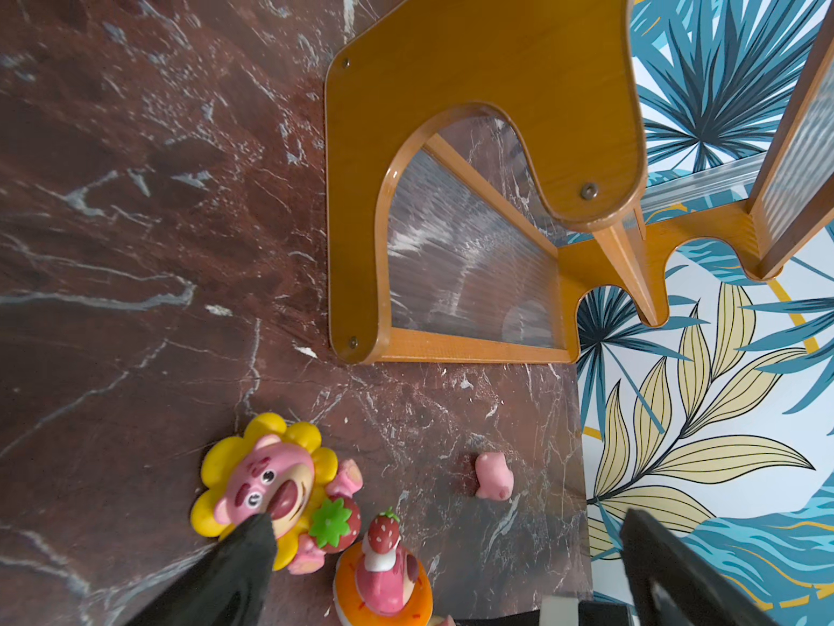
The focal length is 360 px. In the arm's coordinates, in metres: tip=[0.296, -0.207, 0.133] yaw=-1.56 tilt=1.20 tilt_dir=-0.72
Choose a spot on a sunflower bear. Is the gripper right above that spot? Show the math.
Sunflower bear: at (266, 485)
Where the gripper would land: (217, 496)
Offset right in the picture ≈ 0.011 m
Offset up in the picture ≈ 0.003 m
Picture right, in the arm's axes = (cos(yaw), sin(yaw)) = (cos(-1.56), sin(-1.56)) = (0.011, -1.000)
Picture up, in the arm's axes = (-sin(yaw), cos(yaw)) = (1.000, 0.011)
Move = offset right × picture right + offset up × picture up = 0.011 × (0.011, -1.000) + 0.003 × (1.000, 0.011) = (0.003, -0.011) m
Target = tip + move = (0.296, -0.207) + (0.003, -0.011) = (0.299, -0.218) m
Length of the move = √(0.003² + (-0.011)²) = 0.011 m
Lined up (within 0.02 m)? 0.011 < 0.02, so yes
